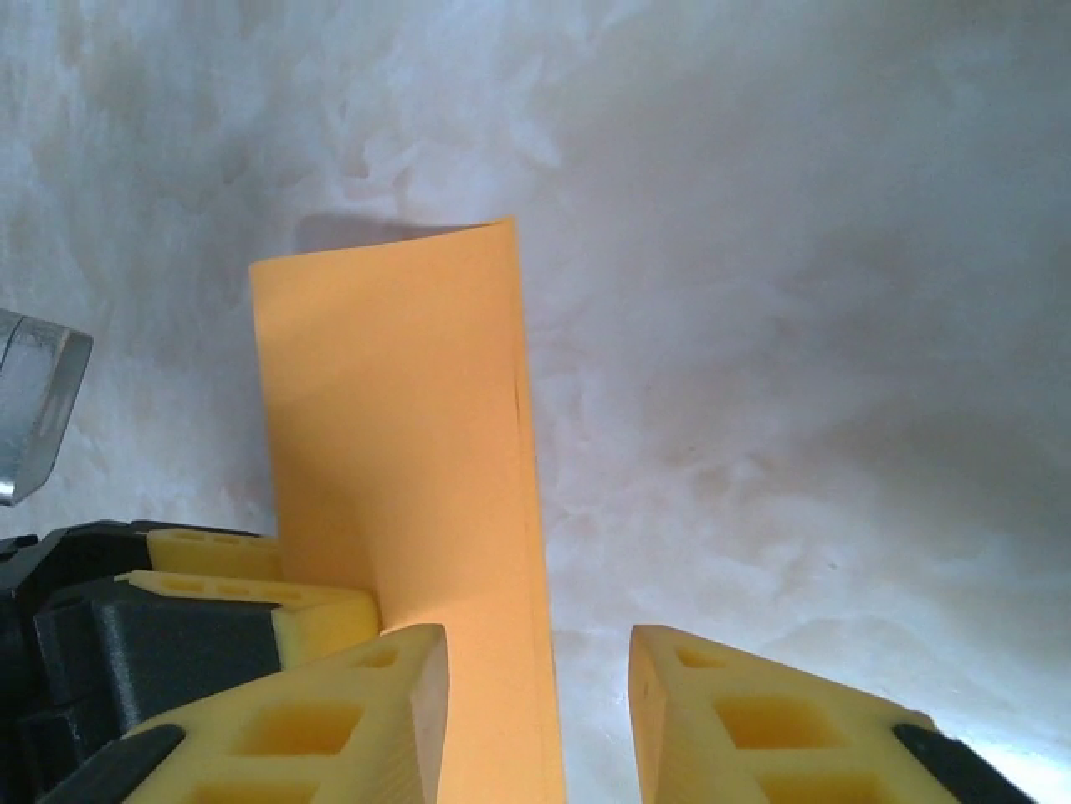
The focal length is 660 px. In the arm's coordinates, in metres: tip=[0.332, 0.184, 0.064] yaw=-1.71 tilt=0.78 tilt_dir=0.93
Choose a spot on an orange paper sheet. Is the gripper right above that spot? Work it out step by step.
Orange paper sheet: pixel (395, 367)
Where the gripper would land: (712, 560)
Error right in the image ~ -0.092 m
Error up in the image ~ 0.037 m
Image right, in the arm's axes = (cos(yaw), sin(yaw)) = (cos(-1.71), sin(-1.71)) = (-0.139, -0.990)
Image up, in the arm's axes = (-sin(yaw), cos(yaw)) = (0.990, -0.139)
Move = error right * image right + error up * image up = -0.092 * (-0.139, -0.990) + 0.037 * (0.990, -0.139) = (0.049, 0.086) m
New position = tip + move = (0.332, 0.184) + (0.049, 0.086) = (0.381, 0.270) m
Length of the move = sqrt(0.049**2 + 0.086**2) = 0.099 m
Lined up (within 0.02 m)? 0.099 >= 0.02, so no
